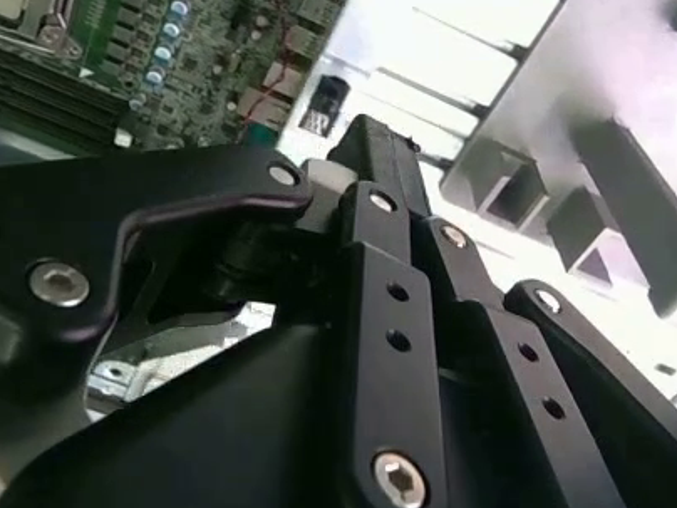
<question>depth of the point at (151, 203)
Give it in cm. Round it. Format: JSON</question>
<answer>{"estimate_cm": 9}</answer>
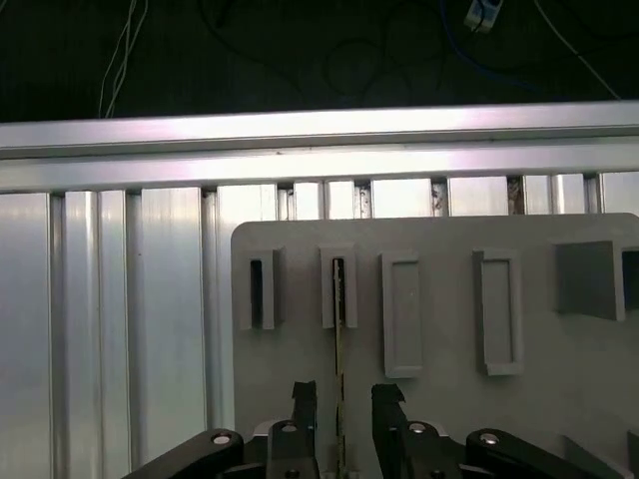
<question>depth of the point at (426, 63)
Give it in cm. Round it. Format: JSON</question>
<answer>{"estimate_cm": 104}</answer>
